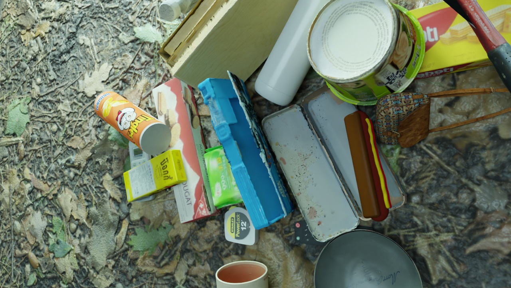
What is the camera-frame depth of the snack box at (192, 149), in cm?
69.8
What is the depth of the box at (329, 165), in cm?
56.4
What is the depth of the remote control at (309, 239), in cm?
57.4
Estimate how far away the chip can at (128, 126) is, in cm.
72.6
